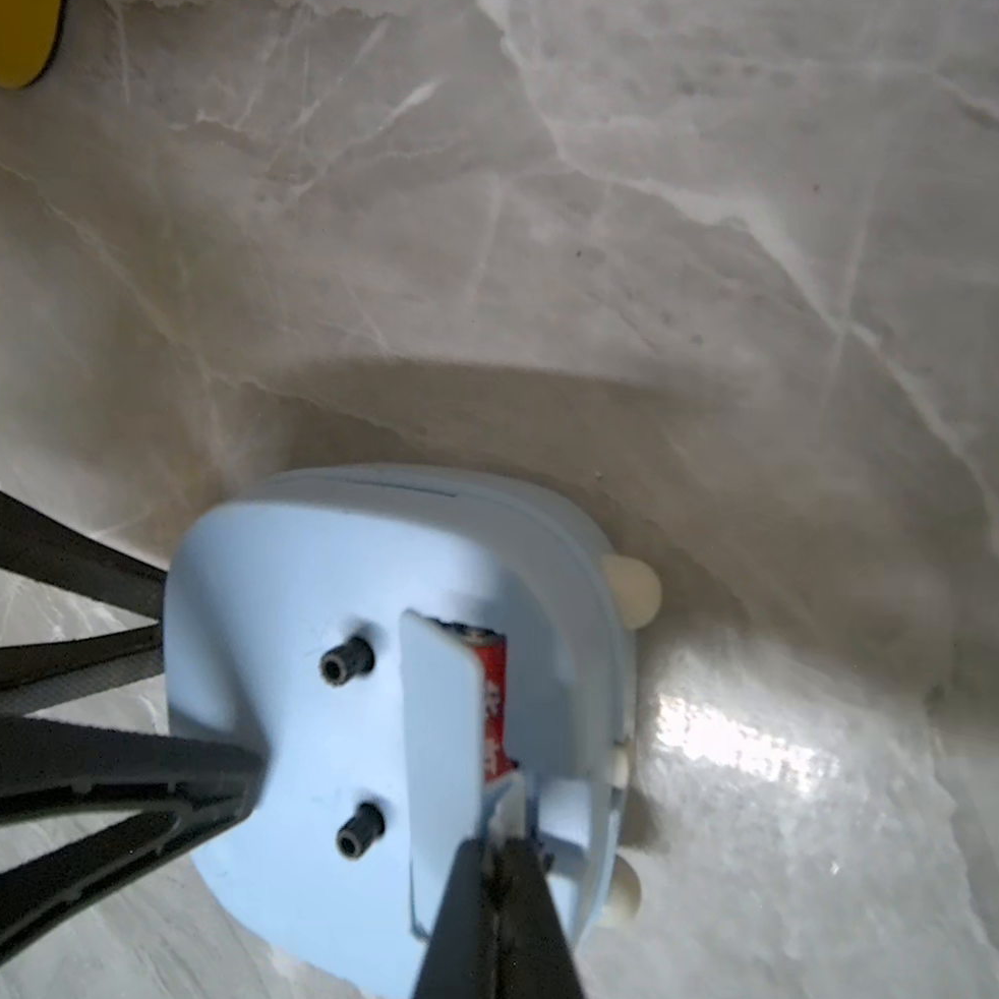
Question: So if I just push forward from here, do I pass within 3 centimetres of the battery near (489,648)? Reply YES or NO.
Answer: YES

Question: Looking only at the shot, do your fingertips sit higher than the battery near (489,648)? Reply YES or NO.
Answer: NO

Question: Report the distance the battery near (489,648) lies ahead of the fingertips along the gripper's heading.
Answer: roughly 0.9 inches

